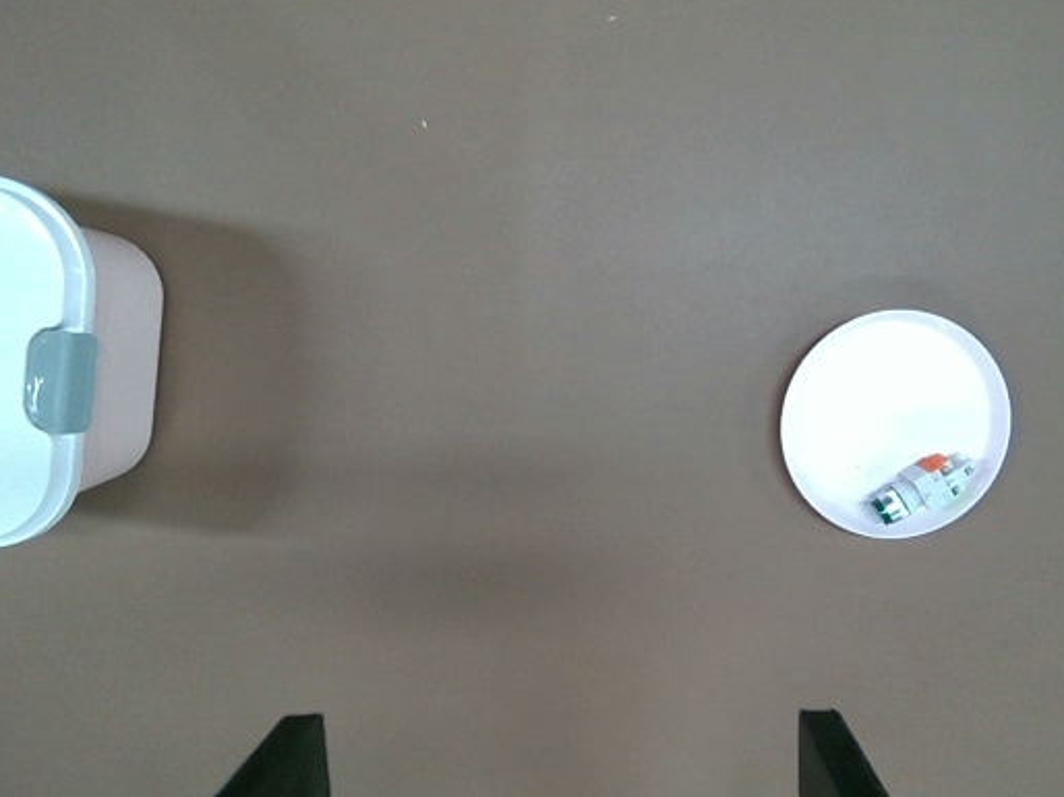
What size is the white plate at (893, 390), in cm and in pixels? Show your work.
Real size ≈ 18.4 cm
Edge pixels: (781, 424), (1009, 424)
Size in the image = 1009 - 781 = 228 px
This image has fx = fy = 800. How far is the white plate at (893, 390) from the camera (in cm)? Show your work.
Distance = focal length * real size / size in the image = 800 * 18.4 / 228 = 64.6 cm
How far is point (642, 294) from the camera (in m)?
0.65
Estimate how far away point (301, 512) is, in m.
0.67
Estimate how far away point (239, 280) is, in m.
0.65
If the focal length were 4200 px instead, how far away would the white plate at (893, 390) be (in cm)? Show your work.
Distance = focal length * real size / size in the image = 4200 * 18.4 / 228 = 338.9 cm
